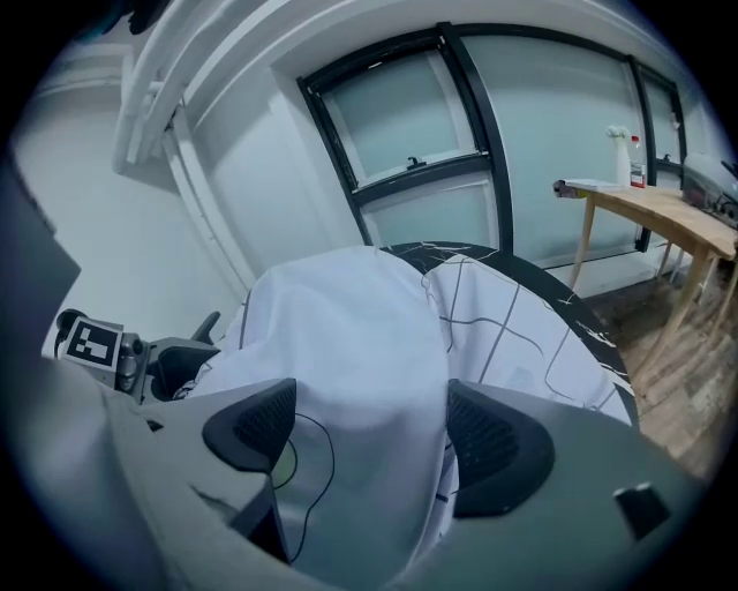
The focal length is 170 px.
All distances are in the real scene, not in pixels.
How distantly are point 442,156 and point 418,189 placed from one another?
0.250m

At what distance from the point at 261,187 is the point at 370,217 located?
699 millimetres

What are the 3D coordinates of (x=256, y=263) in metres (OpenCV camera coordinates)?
(-0.806, -0.225, 1.116)

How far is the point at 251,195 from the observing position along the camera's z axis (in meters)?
0.834

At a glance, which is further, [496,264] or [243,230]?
[243,230]

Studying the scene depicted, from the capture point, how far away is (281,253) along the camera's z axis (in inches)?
40.36

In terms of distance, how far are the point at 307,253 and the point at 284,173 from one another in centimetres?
45.9

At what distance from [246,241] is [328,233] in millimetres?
637

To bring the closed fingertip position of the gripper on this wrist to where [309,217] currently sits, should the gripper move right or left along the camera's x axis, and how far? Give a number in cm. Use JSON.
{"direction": "left", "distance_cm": 31.0}

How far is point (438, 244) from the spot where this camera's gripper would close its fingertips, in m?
0.380

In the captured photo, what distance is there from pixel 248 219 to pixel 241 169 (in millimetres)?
314

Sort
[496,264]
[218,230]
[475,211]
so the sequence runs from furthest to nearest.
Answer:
[475,211]
[218,230]
[496,264]

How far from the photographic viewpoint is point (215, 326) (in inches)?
40.39

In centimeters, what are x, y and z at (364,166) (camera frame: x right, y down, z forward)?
(-2.3, -79.8, 93.9)

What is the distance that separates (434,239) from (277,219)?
996 millimetres

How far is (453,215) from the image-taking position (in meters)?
0.980

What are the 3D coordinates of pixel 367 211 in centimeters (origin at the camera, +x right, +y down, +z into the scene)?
(-1.0, -55.2, 108.8)

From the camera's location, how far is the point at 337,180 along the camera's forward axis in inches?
35.93

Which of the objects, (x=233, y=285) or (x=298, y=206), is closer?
(x=298, y=206)

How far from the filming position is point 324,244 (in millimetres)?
936

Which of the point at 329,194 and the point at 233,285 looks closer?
the point at 329,194

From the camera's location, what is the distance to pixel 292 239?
95.7 cm

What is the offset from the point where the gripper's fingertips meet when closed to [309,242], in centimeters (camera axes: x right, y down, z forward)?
(-33.3, -35.2, 84.2)

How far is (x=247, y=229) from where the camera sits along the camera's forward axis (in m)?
0.965

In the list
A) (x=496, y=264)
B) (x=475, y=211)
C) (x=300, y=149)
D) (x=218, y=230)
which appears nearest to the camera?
(x=496, y=264)

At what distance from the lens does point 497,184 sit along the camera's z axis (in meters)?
0.743
